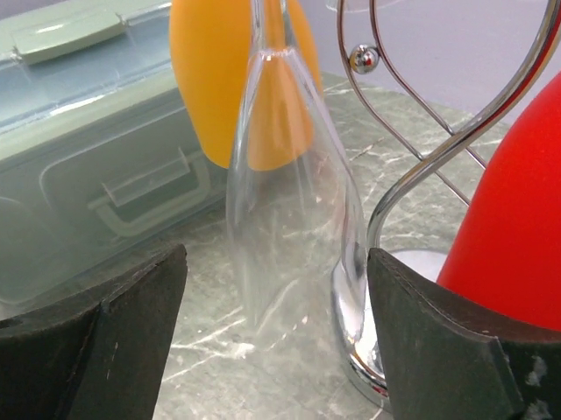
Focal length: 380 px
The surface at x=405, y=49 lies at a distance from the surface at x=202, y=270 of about 44.1 cm.
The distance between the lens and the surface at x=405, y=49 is 56.7 cm.
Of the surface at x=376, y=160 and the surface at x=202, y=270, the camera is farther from the surface at x=376, y=160.
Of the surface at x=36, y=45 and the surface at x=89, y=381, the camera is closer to the surface at x=89, y=381.
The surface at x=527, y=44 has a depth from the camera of 43.5 cm.
